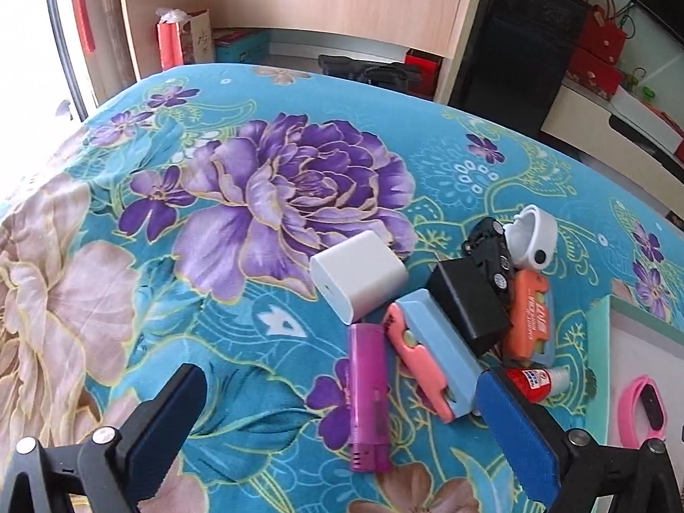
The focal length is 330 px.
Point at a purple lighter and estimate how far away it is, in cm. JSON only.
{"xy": [367, 407], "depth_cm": 15.1}
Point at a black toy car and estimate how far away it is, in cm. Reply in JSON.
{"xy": [491, 248], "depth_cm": 19.8}
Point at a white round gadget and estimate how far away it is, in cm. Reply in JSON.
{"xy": [536, 238], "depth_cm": 19.2}
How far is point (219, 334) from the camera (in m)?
0.173
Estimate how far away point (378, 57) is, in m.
1.301
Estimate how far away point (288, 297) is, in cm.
19.3
